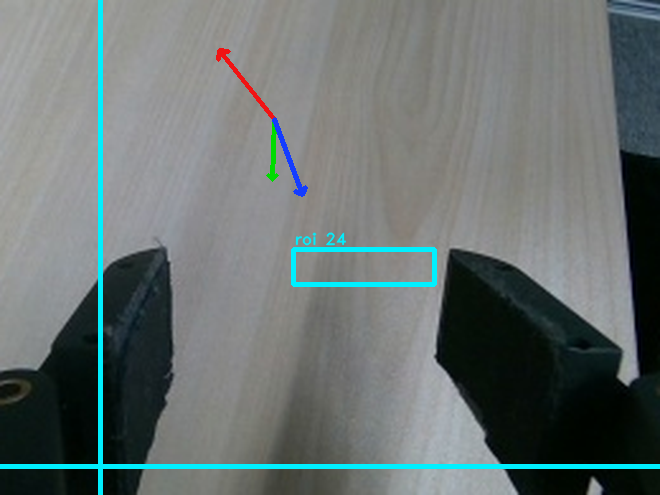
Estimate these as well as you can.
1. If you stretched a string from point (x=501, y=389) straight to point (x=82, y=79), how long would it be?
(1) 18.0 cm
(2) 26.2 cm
1
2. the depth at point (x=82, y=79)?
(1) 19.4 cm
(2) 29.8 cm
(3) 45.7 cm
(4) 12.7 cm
1
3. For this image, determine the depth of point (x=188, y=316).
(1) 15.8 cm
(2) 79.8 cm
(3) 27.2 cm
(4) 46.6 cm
1
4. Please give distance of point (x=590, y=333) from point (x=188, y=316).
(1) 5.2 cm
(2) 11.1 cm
2
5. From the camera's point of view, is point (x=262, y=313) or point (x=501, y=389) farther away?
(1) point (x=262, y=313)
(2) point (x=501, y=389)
1
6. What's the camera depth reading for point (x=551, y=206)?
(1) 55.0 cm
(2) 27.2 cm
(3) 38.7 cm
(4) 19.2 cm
4
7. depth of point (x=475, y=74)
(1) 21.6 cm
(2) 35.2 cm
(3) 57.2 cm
1
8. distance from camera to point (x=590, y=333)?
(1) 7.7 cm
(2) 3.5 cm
1
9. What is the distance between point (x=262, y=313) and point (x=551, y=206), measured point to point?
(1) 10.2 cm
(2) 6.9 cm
1
